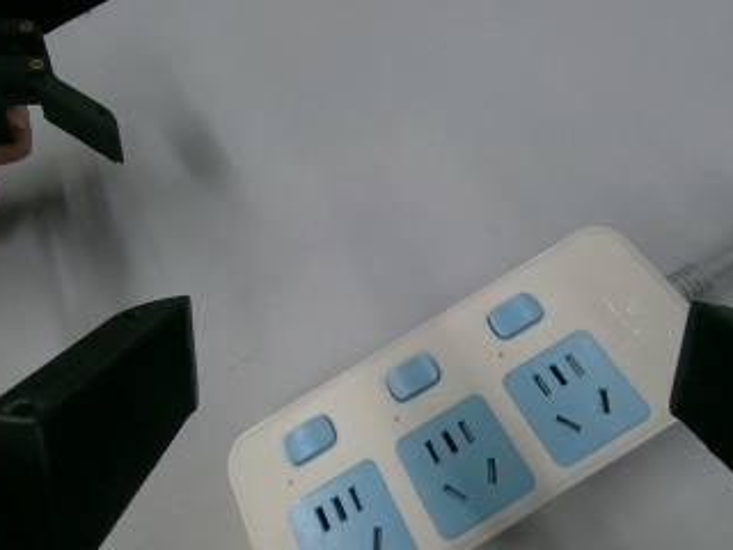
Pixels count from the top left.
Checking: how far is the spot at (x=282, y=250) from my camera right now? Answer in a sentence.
The depth is 9.8 in.
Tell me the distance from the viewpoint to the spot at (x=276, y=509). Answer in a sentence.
That's 6.6 in.
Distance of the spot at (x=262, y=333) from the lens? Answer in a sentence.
I'd say 9.2 in.
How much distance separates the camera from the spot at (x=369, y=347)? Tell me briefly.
Around 8.5 in.
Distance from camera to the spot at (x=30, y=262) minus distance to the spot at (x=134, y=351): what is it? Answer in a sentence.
The spot at (x=30, y=262) sits 8.6 in further back.
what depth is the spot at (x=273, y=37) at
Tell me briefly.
Close to 12.7 in.
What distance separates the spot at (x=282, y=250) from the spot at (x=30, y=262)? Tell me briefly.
Looks like 6.3 in.
